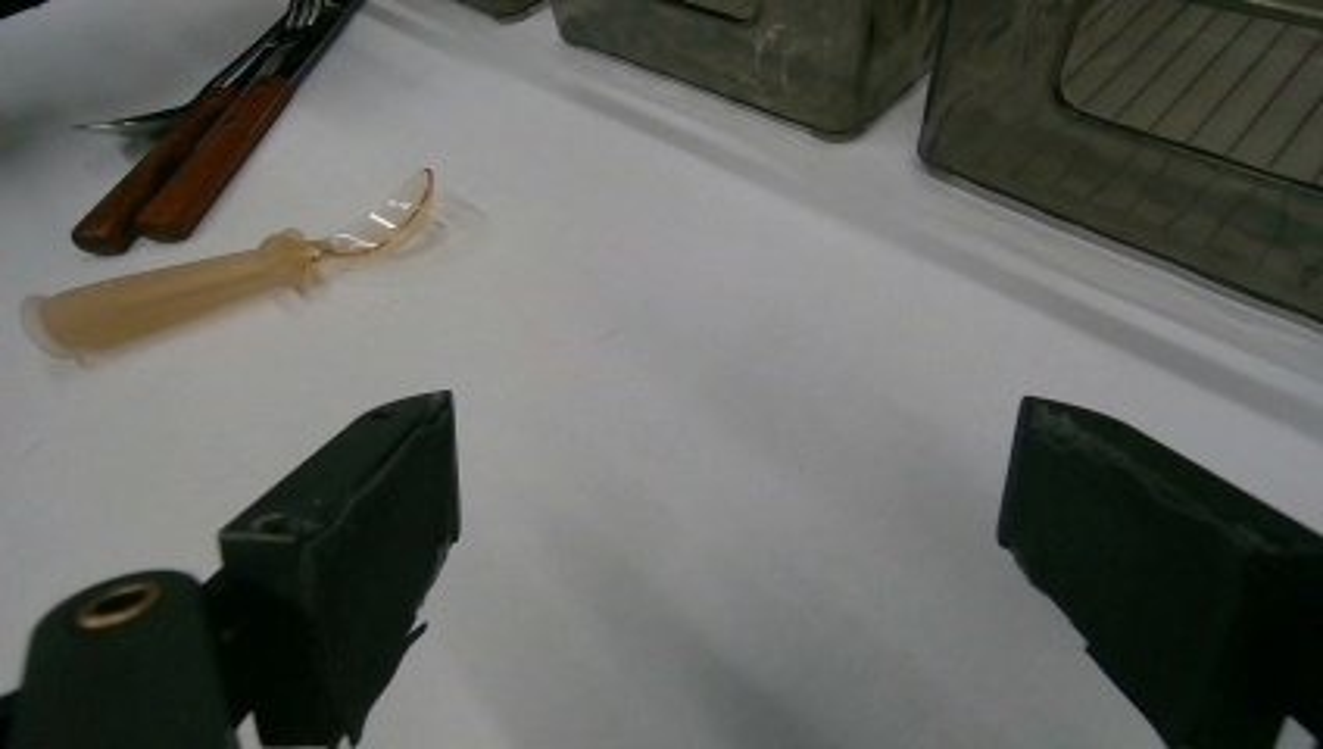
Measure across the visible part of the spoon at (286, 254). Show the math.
Actual span ~ 12.2 cm
Edge pixels: (43, 338), (433, 205)
Span in the image = sqrt((433 - 43)**2 + (338 - 205)**2) = 412 px
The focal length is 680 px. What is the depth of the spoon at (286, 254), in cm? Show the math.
Distance = focal length * actual span / span in the image = 680 * 12.2 / 412 = 20.1 cm
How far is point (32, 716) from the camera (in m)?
0.045
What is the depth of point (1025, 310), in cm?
17.0
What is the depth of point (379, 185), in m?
0.247
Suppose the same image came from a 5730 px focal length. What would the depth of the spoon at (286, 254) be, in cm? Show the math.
Distance = focal length * actual span / span in the image = 5730 * 12.2 / 412 = 169.7 cm
